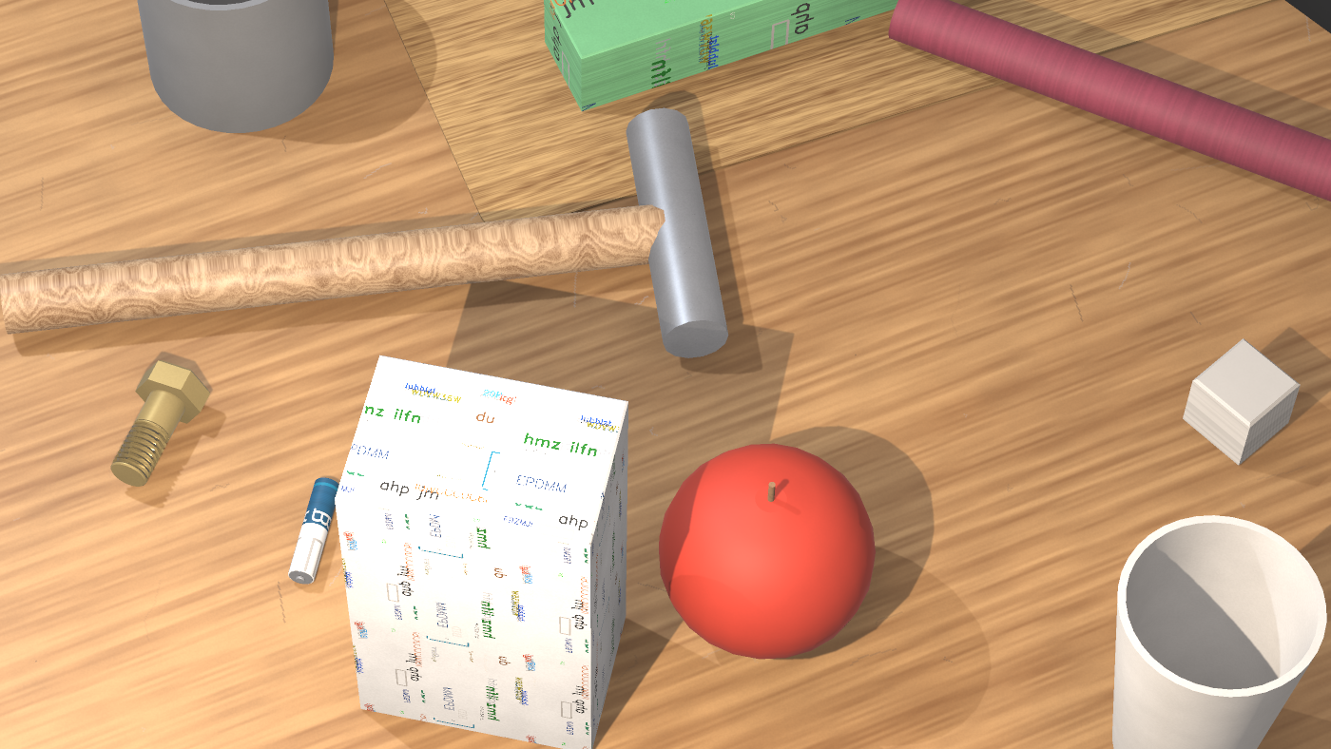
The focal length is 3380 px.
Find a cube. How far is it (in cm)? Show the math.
Location: (1241, 401)
Endpoints: (1208, 440), (1272, 363)
Apparent size = √((1272 − 1208)² + (440 − 363)²) = 100 px
Actual size ≈ 4.0 cm
Depth = focal length × actual size ÷ apparent size = 3380 × 4.0 ÷ 100 = 135.2 cm
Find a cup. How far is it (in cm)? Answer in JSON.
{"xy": [1211, 634], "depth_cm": 127.8}
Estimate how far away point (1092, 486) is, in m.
1.36
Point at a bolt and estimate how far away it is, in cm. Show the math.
Location: (158, 418)
Endpoints: (112, 471), (189, 369)
Apparent size = √((189 − 112)² + (471 − 369)²) = 128 px
Actual size ≈ 5.2 cm
Depth = focal length × actual size ÷ apparent size = 3380 × 5.2 ÷ 128 = 137.3 cm
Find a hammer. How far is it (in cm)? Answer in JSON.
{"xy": [424, 259], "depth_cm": 138.5}
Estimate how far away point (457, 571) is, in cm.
119.2
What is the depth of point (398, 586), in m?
1.21
